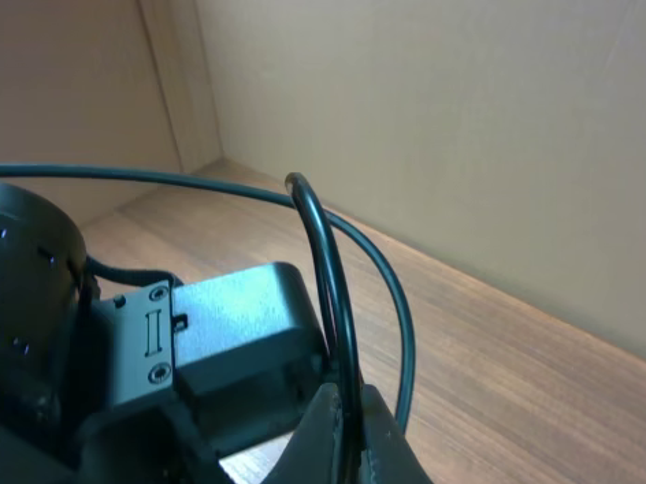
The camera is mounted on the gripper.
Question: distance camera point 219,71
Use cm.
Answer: 92.5 cm or so.

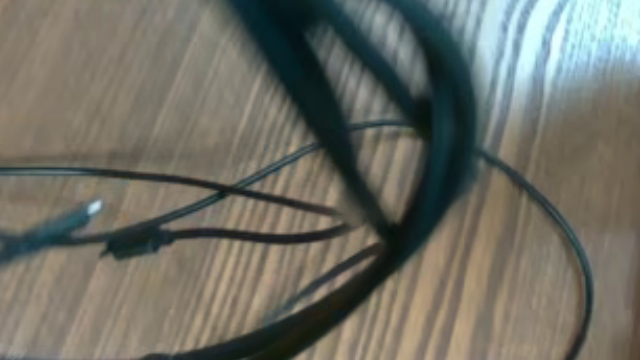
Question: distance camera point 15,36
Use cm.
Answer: 30.5 cm or so.

